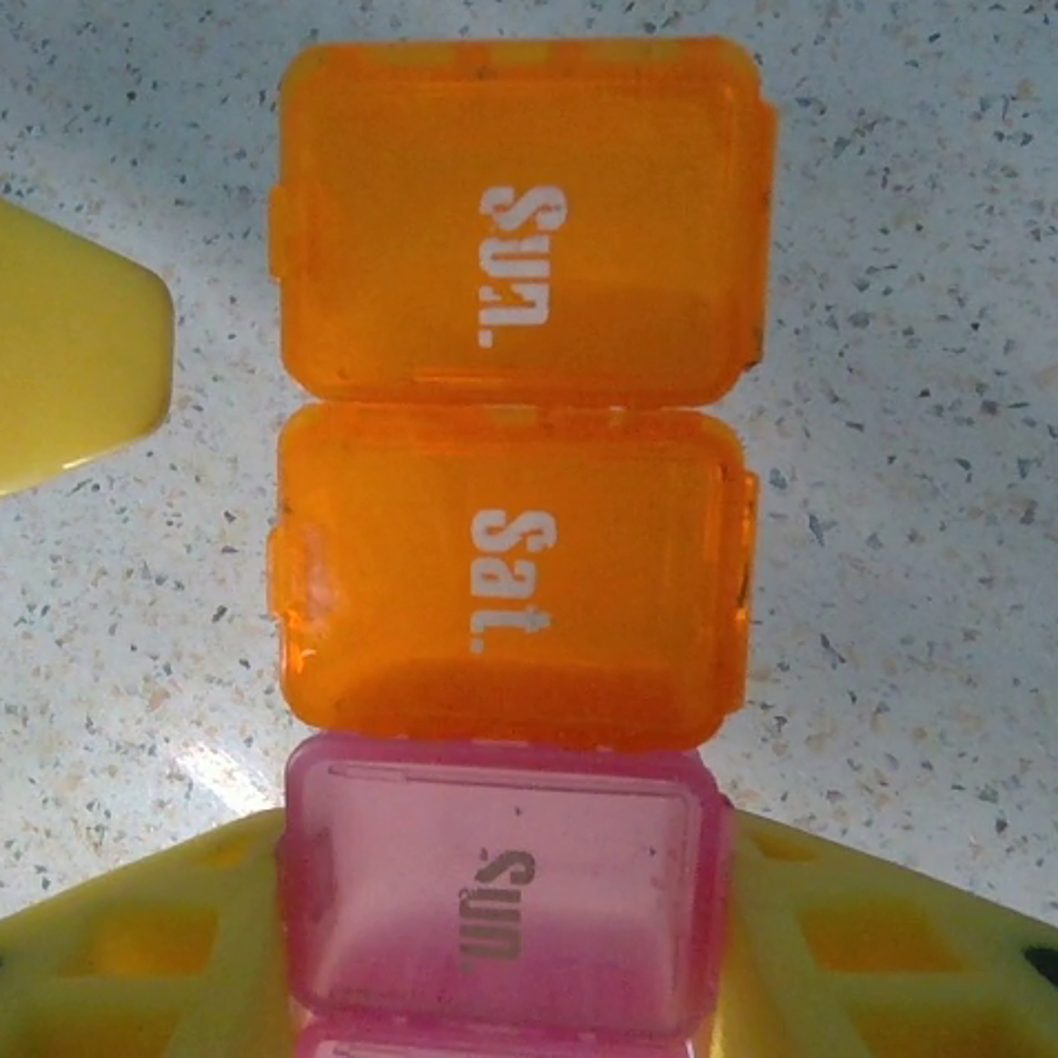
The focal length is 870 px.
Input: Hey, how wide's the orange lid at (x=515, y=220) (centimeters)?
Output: 2.8 centimeters
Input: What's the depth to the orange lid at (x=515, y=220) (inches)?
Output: 2.7 inches
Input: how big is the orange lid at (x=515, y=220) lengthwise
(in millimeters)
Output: 40 millimeters
